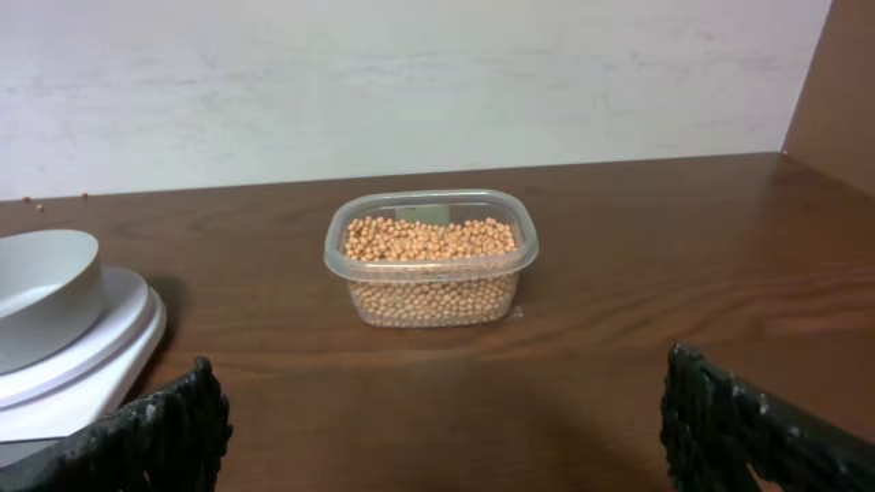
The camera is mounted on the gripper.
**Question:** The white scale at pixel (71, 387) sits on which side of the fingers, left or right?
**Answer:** left

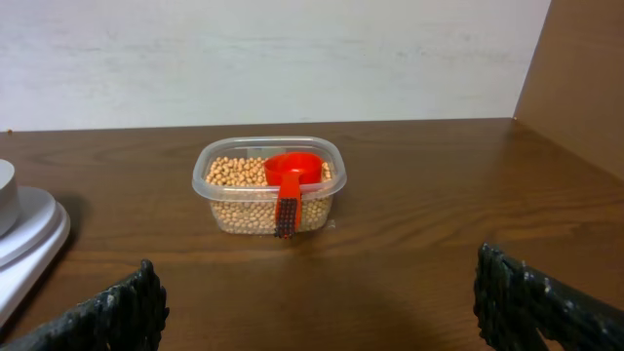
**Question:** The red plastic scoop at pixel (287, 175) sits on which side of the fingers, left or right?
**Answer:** left

